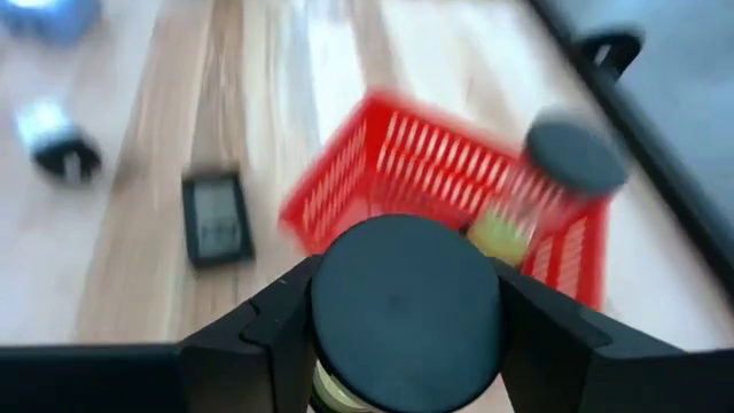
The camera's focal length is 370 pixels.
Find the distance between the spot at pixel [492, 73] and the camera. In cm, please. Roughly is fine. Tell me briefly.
36 cm.

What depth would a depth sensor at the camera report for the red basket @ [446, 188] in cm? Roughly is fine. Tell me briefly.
It's 25 cm away.

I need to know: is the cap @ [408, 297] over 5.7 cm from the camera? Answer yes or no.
yes

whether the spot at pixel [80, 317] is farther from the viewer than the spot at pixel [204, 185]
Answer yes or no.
no

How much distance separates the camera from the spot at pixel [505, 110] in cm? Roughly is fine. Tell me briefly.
The depth is 34 cm.

